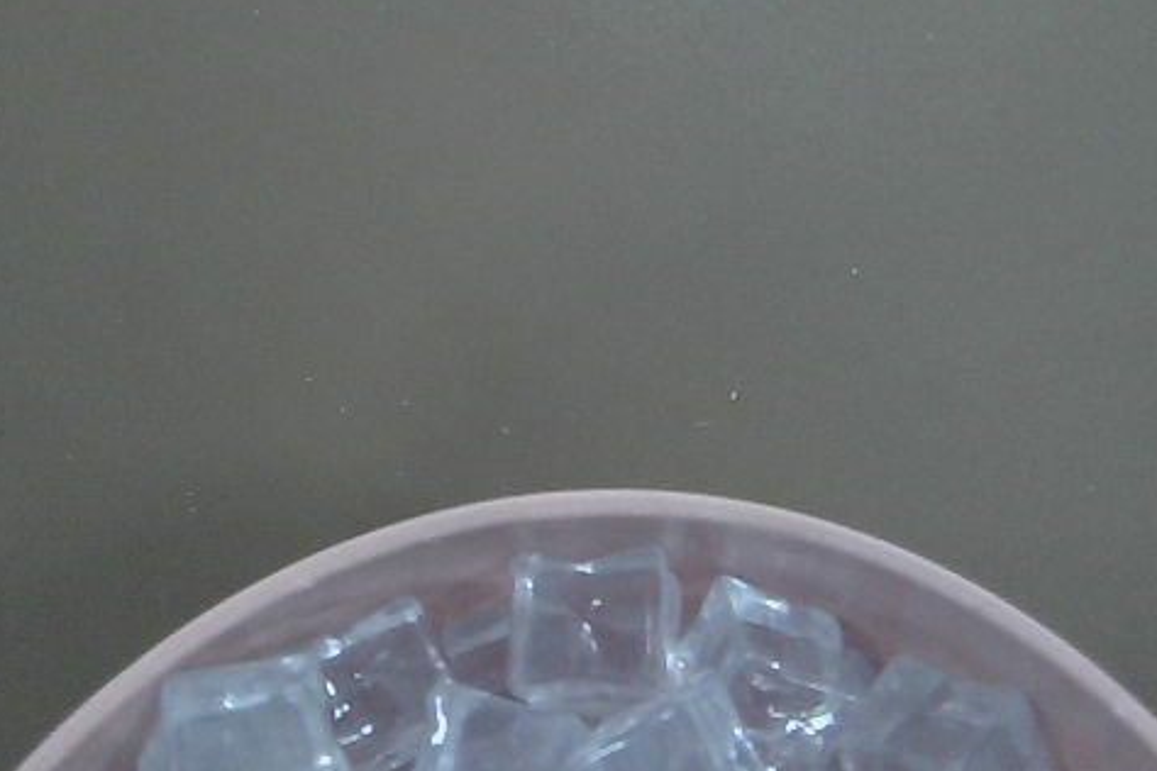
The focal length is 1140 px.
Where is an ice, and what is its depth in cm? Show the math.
Position in the image: (596, 625)
Opposite edges: (511, 631), (677, 631)
Span in pixels = 677 - 511 = 166 px
Physical span ≈ 2.5 cm
Distance from the camera = focal length · physical span / span in pixels = 1140 · 2.5 / 166 = 17.2 cm
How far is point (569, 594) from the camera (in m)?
0.173
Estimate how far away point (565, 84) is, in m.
0.278
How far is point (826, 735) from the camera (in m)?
0.171
